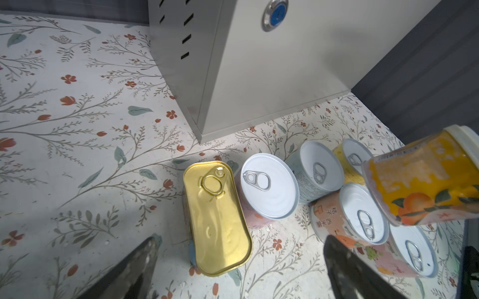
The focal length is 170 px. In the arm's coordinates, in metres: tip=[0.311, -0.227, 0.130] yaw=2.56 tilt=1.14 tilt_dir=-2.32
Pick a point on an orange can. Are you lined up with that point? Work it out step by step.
Orange can: at (421, 180)
Spot straight below the gripper: (212, 260)
Gap right in the image ≈ 0.140 m
Gap up in the image ≈ 0.043 m
Image right, in the arm's axes = (cos(yaw), sin(yaw)) = (cos(2.56), sin(2.56)) = (-0.836, 0.549)
Image up, in the arm's axes = (-sin(yaw), cos(yaw)) = (-0.549, -0.836)
Move = gap right × image right + gap up × image up = 0.140 × (-0.836, 0.549) + 0.043 × (-0.549, -0.836) = (-0.141, 0.041) m
Target = tip + move = (0.311, -0.227) + (-0.141, 0.041) = (0.170, -0.186) m
Length of the move = √((-0.141)² + 0.041²) = 0.147 m
Lined up (within 0.02 m)? 0.147 ≥ 0.02, so no
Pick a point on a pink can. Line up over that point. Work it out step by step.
Pink can: at (265, 180)
Spot straight below the gripper: (212, 260)
Gap right in the image ≈ 0.053 m
Gap up in the image ≈ 0.074 m
Image right, in the arm's axes = (cos(yaw), sin(yaw)) = (cos(2.56), sin(2.56)) = (-0.836, 0.549)
Image up, in the arm's axes = (-sin(yaw), cos(yaw)) = (-0.549, -0.836)
Move = gap right × image right + gap up × image up = 0.053 × (-0.836, 0.549) + 0.074 × (-0.549, -0.836) = (-0.085, -0.033) m
Target = tip + move = (0.311, -0.227) + (-0.085, -0.033) = (0.226, -0.260) m
Length of the move = √((-0.085)² + (-0.033)²) = 0.091 m
Already lined up (within 0.02 m)? 0.091 ≥ 0.02, so no
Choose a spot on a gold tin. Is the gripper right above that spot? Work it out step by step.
Gold tin: at (222, 238)
Spot straight below the gripper: (212, 260)
Gap right in the image ≈ 0.008 m
Gap up in the image ≈ 0.017 m
Image right, in the arm's axes = (cos(yaw), sin(yaw)) = (cos(2.56), sin(2.56)) = (-0.836, 0.549)
Image up, in the arm's axes = (-sin(yaw), cos(yaw)) = (-0.549, -0.836)
Move = gap right × image right + gap up × image up = 0.008 × (-0.836, 0.549) + 0.017 × (-0.549, -0.836) = (-0.016, -0.010) m
Target = tip + move = (0.311, -0.227) + (-0.016, -0.010) = (0.295, -0.237) m
Length of the move = √((-0.016)² + (-0.010)²) = 0.019 m
Lined up (within 0.02 m)? 0.019 < 0.02, so yes
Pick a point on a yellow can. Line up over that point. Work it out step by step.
Yellow can: at (351, 153)
Spot straight below the gripper: (212, 260)
Gap right in the image ≈ 0.223 m
Gap up in the image ≈ 0.148 m
Image right, in the arm's axes = (cos(yaw), sin(yaw)) = (cos(2.56), sin(2.56)) = (-0.836, 0.549)
Image up, in the arm's axes = (-sin(yaw), cos(yaw)) = (-0.549, -0.836)
Move = gap right × image right + gap up × image up = 0.223 × (-0.836, 0.549) + 0.148 × (-0.549, -0.836) = (-0.268, -0.001) m
Target = tip + move = (0.311, -0.227) + (-0.268, -0.001) = (0.043, -0.228) m
Length of the move = √((-0.268)² + (-0.001)²) = 0.268 m
Already lined up (within 0.02 m)? 0.268 ≥ 0.02, so no
